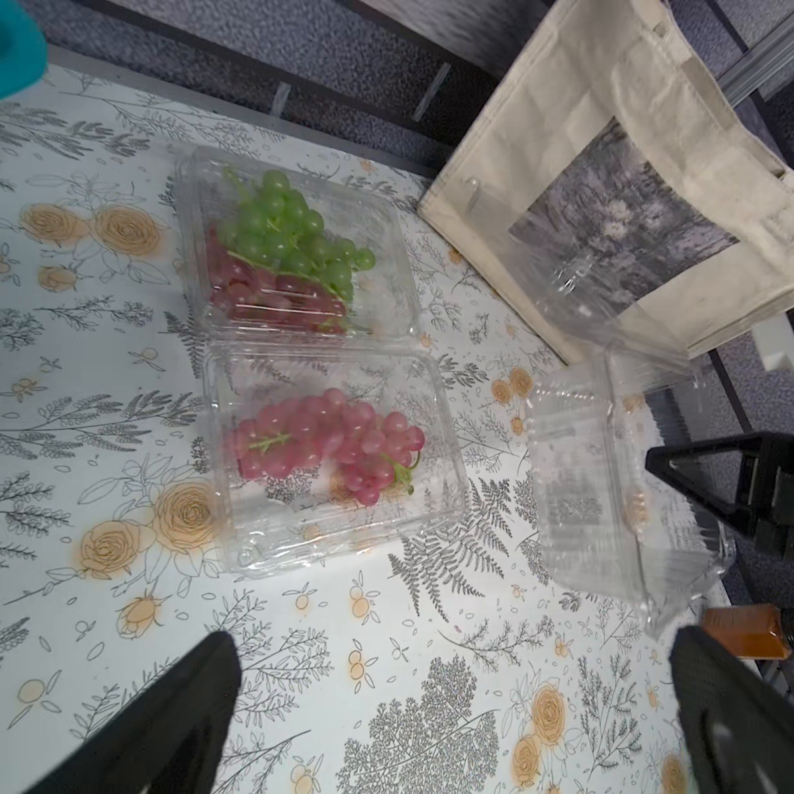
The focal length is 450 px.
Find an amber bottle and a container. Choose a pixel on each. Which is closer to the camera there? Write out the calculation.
Amber bottle: pixel (757, 632), depth ≈ 50.8 cm
Container: pixel (294, 519), depth ≈ 31.3 cm
Depths: 31.3 < 50.8
Closer: container
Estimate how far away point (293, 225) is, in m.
0.33
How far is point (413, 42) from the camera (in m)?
0.45
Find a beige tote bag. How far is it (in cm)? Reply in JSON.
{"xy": [625, 213], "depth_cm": 42.5}
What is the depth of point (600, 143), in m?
0.39
